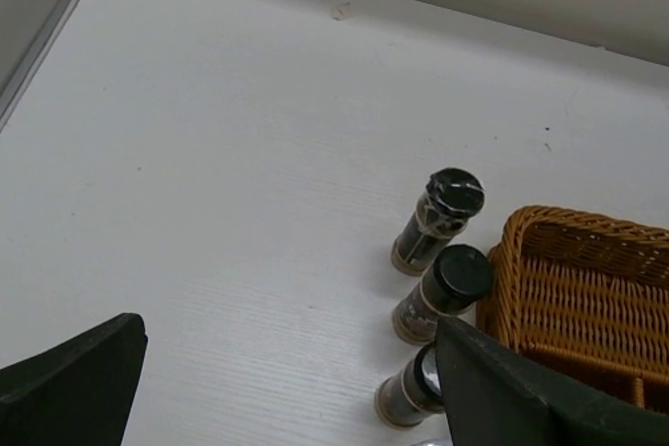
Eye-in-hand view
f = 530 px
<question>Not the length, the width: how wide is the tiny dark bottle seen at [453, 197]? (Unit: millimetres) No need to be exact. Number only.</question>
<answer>35</answer>
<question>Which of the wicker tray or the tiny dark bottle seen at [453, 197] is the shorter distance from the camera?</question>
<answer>tiny dark bottle</answer>
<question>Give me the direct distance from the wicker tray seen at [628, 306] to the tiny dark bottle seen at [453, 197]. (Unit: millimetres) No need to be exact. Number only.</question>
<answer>218</answer>
